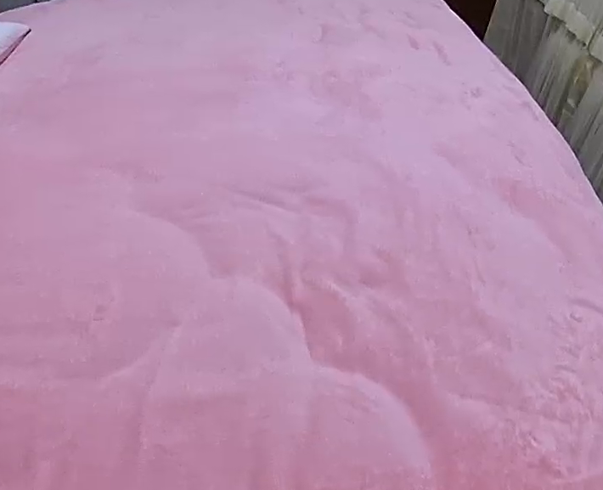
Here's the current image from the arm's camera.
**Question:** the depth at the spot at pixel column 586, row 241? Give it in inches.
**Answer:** 25.7 inches

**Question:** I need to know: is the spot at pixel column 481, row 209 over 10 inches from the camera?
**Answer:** yes

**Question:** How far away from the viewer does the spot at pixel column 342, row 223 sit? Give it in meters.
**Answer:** 0.655 meters

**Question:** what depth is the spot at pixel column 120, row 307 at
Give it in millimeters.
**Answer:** 556 millimeters

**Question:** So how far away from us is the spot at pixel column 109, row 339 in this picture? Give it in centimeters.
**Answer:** 52.4 centimeters

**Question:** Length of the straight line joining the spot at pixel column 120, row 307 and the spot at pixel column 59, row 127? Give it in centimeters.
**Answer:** 48.6 centimeters

